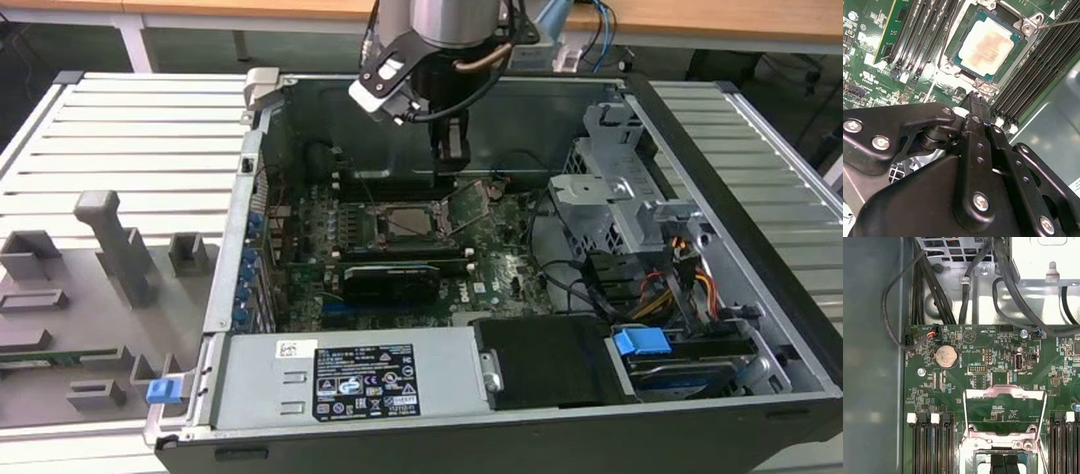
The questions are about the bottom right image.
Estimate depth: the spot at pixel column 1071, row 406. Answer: The spot at pixel column 1071, row 406 sits about 0.211 m away.
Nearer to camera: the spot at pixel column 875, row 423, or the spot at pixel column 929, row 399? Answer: The spot at pixel column 875, row 423 is nearer.
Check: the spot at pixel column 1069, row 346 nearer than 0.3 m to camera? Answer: yes
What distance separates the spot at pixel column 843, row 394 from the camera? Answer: Estimated at 0.149 m.
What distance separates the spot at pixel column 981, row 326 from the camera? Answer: Looks like 0.230 m.
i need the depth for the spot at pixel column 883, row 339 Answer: Depth: 0.202 m.
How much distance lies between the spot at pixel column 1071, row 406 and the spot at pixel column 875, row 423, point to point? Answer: That's roughly 0.164 m.
